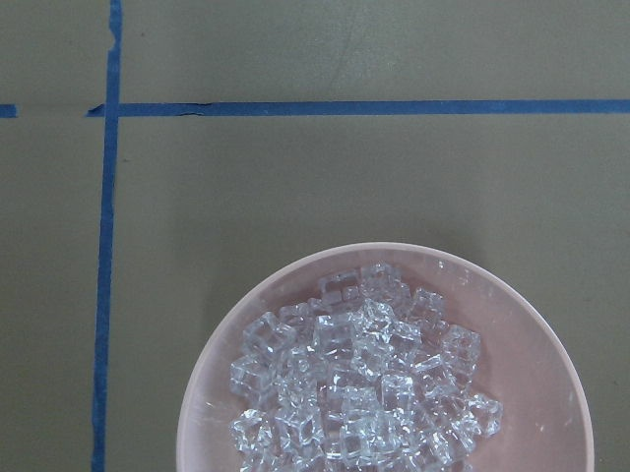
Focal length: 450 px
Q: Quick one: depth of the spot at pixel (120, 76)?
(A) 13 inches (B) 7 inches (C) 4 inches
A: (A)
Q: Give me the range from the camera to the spot at pixel (283, 262).
(A) 13 inches (B) 18 inches (C) 37 inches (D) 26 inches
A: (A)
Q: how far away is the spot at pixel (465, 51) from the camera in this shot
(A) 23 inches (B) 13 inches
A: (B)
Q: the camera and the spot at pixel (593, 243) more than 5.3 inches apart?
(A) No (B) Yes
A: (B)
Q: distance camera the spot at pixel (157, 299)
(A) 28 inches (B) 13 inches
A: (B)
Q: From this vantage point, how far off is the spot at pixel (357, 313)?
(A) 11 inches (B) 16 inches
A: (A)
Q: Compute the depth of the spot at pixel (515, 161) in camera coordinates.
(A) 24 inches (B) 13 inches (C) 44 inches (D) 7 inches
A: (B)
